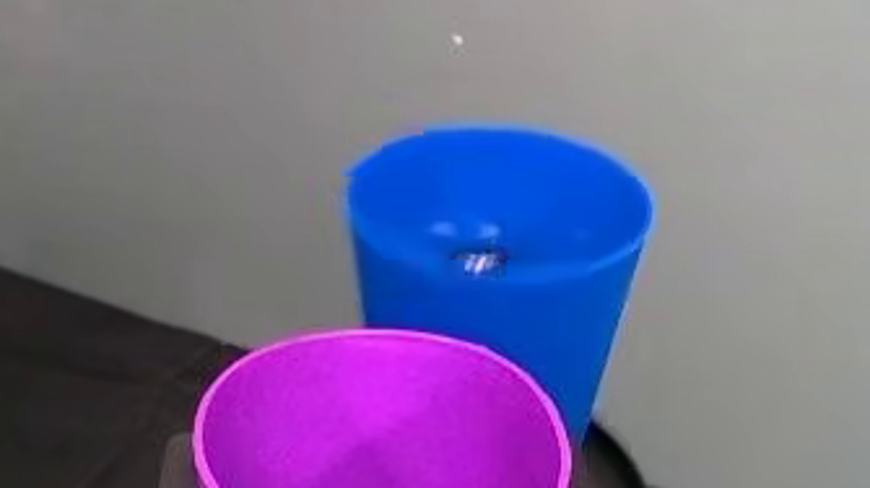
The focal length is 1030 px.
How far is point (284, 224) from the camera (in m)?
0.80
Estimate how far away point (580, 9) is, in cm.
61.9
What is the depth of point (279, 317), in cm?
85.1
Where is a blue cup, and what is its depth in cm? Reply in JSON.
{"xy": [497, 237], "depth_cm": 24.1}
